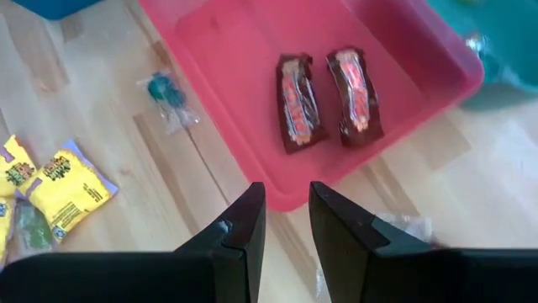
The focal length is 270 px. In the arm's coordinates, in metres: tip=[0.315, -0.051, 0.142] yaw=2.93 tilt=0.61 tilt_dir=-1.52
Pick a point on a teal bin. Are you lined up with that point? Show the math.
Teal bin: pixel (499, 19)
Where the gripper would land if lowered vertically: (304, 204)
Offset right in the picture ≈ 0.185 m
Offset up in the picture ≈ 0.174 m
Picture right, in the arm's axes = (cos(yaw), sin(yaw)) = (cos(2.93), sin(2.93)) = (-0.978, 0.210)
Picture up, in the arm's axes = (-sin(yaw), cos(yaw)) = (-0.210, -0.978)
Move = offset right * picture right + offset up * picture up = 0.185 * (-0.978, 0.210) + 0.174 * (-0.210, -0.978) = (-0.217, -0.131) m
New position = tip + move = (0.315, -0.051) + (-0.217, -0.131) = (0.098, -0.182) m
Length of the move = sqrt((-0.217)^2 + (-0.131)^2) = 0.253 m
Lined up (within 0.02 m)? 0.253 >= 0.02, so no
